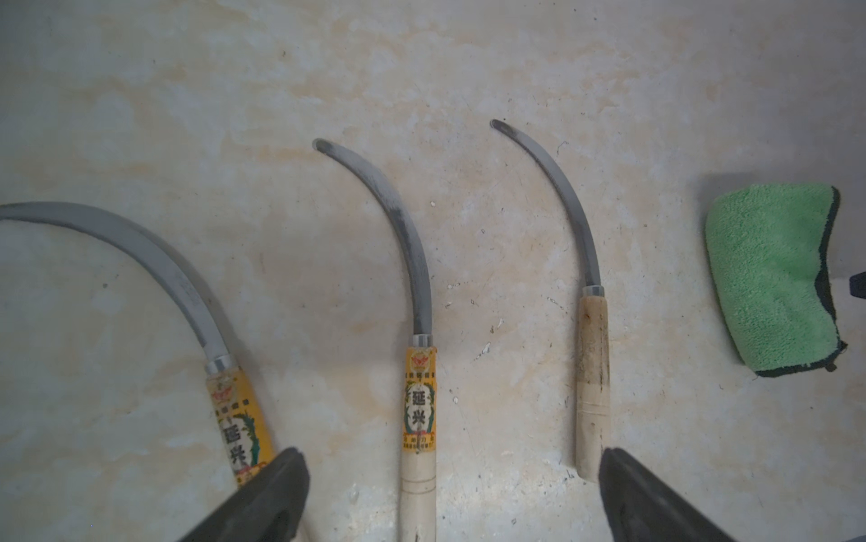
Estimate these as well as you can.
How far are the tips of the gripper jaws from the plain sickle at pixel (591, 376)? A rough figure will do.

I'd put it at 17 centimetres.

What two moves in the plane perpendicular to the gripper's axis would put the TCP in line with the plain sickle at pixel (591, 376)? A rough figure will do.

Go 11 centimetres to the right and 7 centimetres down.

